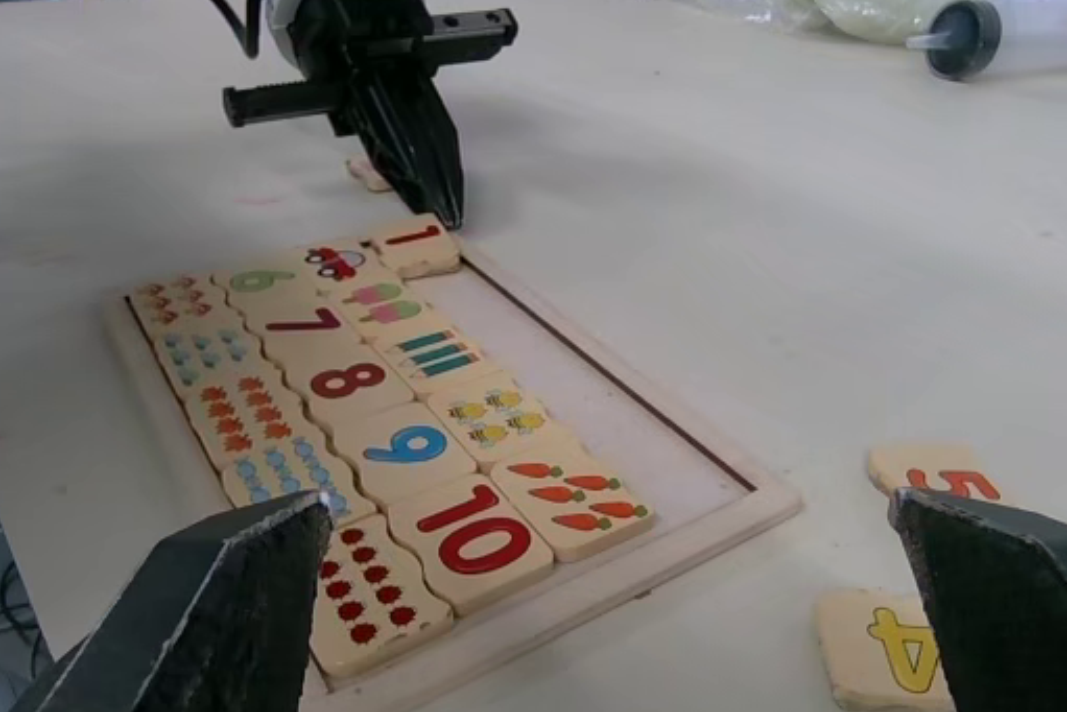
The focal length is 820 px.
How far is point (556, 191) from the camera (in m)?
0.366
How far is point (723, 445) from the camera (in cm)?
22.4
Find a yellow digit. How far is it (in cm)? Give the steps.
Position in the image: (913, 648)
Edges: (889, 610), (930, 686)
Span in the image = sqrt((930 - 889)^2 + (686 - 610)^2) = 86 px
Actual span ≈ 1.8 cm
Depth = focal length * actual span / span in the image = 820 * 1.8 / 86 = 17.2 cm
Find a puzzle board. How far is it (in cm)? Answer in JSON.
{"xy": [546, 429], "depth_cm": 22.3}
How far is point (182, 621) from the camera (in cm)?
6.5
